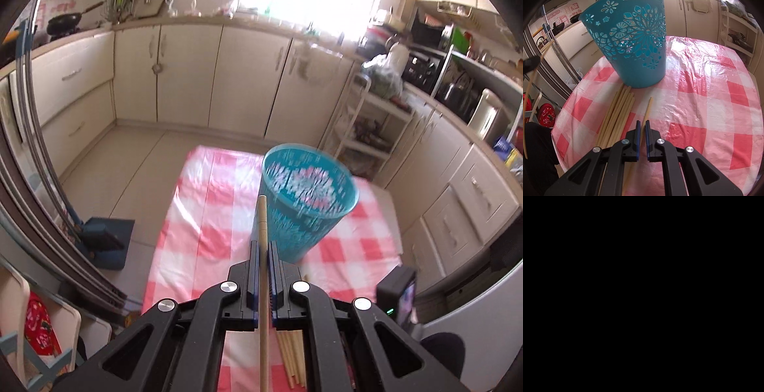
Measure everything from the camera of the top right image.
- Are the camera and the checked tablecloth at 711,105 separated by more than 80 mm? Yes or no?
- Yes
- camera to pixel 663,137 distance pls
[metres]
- 0.115 m
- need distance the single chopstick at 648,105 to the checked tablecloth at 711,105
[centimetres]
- 10.4 cm
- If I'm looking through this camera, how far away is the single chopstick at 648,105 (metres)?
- 0.149 m
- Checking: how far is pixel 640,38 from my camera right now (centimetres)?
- 9.4 cm
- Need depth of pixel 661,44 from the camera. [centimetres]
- 11.6 cm
